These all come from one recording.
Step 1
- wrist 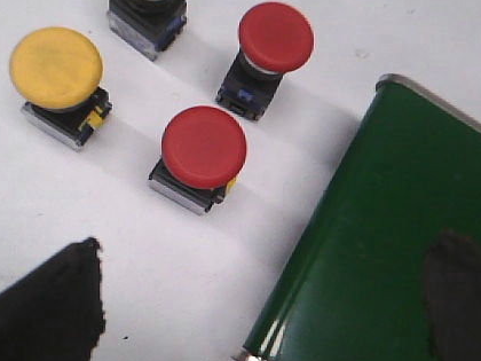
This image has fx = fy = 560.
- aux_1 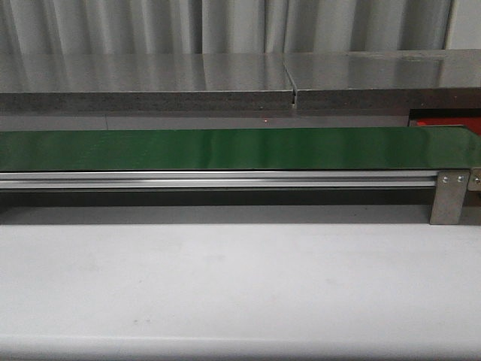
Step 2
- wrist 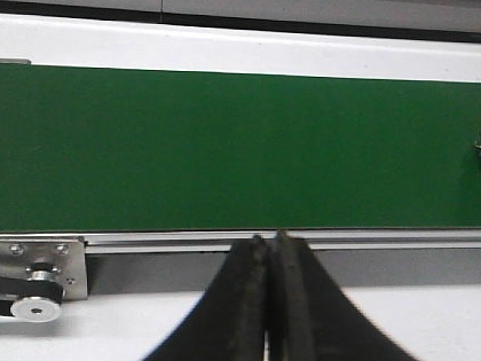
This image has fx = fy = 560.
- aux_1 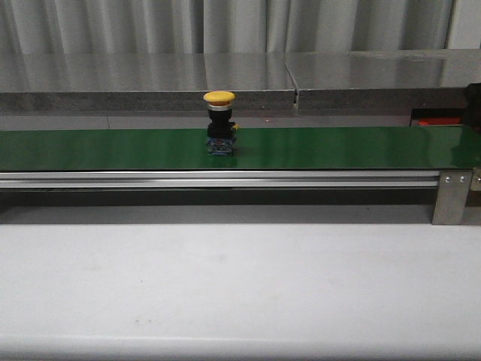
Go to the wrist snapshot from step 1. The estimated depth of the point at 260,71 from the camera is 27.7 cm.
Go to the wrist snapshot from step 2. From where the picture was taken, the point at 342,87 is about 44.1 cm away.
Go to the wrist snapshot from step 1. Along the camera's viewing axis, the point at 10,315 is 8.3 cm out.
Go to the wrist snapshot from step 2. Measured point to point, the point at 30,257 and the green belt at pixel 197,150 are 12.1 cm apart.
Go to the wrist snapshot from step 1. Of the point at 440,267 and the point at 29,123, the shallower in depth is the point at 440,267.
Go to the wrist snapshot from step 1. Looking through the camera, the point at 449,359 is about 10.5 cm away.
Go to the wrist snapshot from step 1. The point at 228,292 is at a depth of 30.7 cm.
